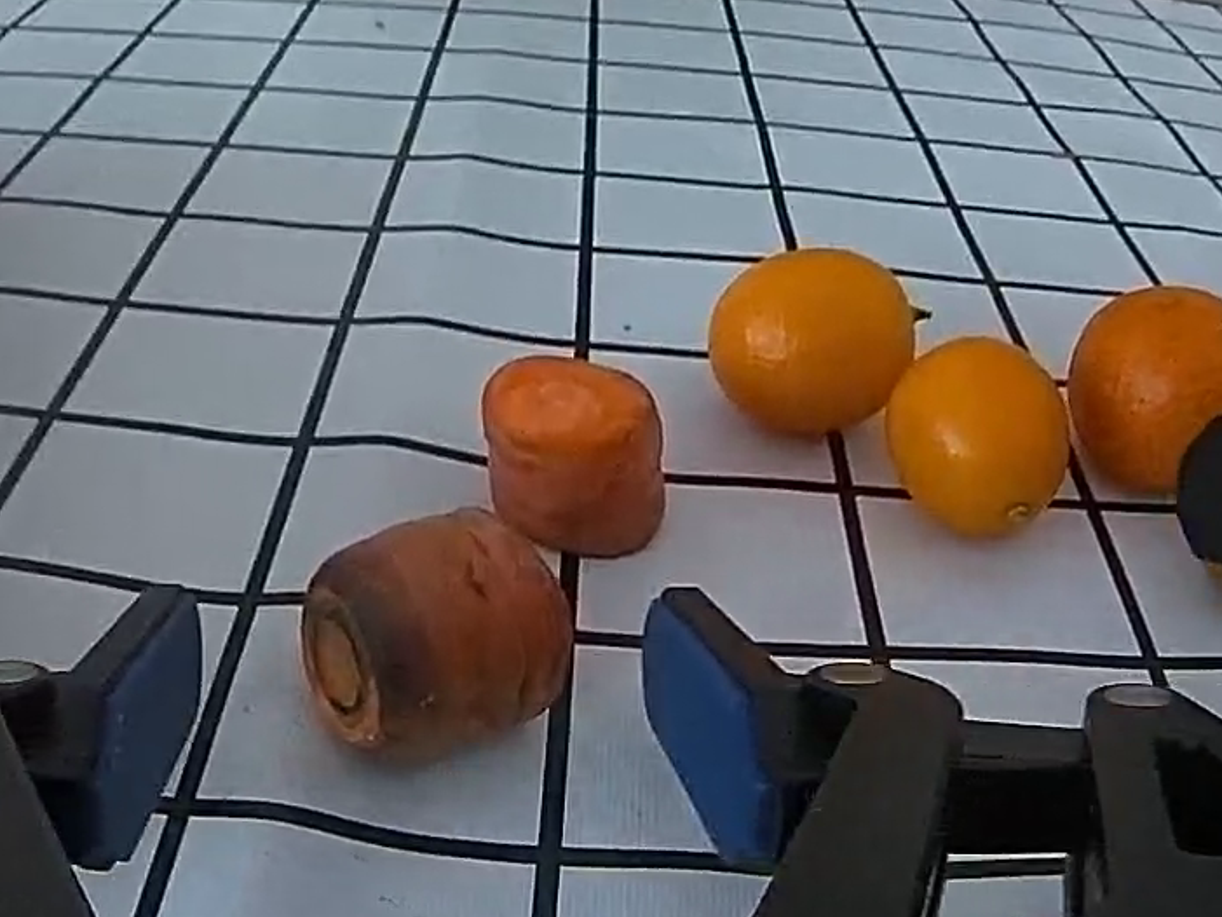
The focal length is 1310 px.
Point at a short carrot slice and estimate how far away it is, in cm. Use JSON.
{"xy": [574, 431], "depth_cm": 19.1}
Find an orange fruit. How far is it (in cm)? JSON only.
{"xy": [980, 447], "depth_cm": 19.2}
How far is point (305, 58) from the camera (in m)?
0.39
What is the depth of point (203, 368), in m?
0.24
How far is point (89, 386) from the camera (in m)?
0.24
